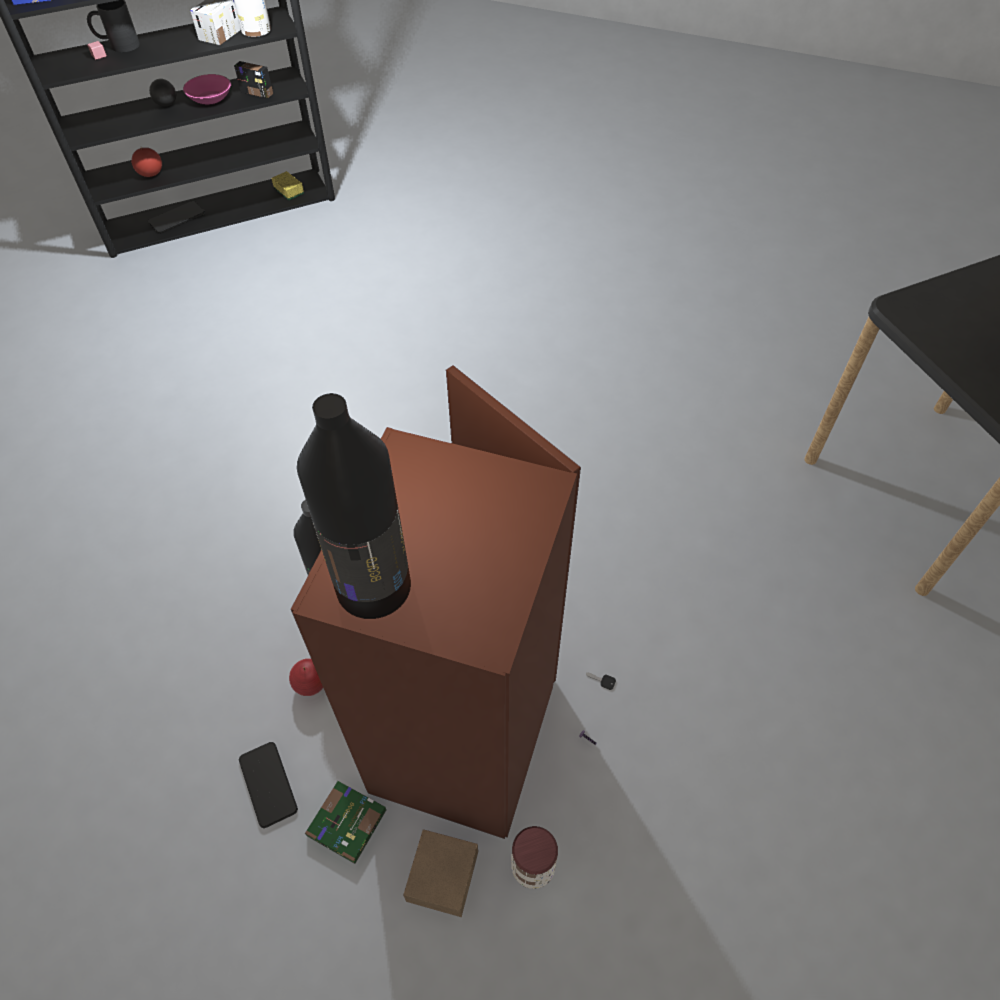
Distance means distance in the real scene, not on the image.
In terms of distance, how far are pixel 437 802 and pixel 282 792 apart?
29.7cm

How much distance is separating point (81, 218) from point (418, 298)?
1.085 m

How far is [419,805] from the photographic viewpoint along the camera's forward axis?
4.810ft

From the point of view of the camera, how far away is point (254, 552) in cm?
181.6

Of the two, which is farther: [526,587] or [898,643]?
[898,643]

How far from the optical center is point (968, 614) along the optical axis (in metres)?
1.720

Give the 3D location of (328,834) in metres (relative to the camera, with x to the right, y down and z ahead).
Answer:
(-0.294, 0.574, 1.451)

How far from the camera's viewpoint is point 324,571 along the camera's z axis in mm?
1006

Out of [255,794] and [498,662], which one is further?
[255,794]

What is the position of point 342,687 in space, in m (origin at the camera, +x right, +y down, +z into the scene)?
(-0.208, 0.248, 1.118)

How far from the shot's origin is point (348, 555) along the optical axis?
0.859 m

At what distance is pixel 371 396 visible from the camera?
2.084m

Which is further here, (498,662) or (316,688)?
(316,688)

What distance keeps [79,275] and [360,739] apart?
1.757m

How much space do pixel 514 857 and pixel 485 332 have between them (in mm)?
1334

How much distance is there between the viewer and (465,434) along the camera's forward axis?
1277mm

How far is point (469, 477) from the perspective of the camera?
1088 mm
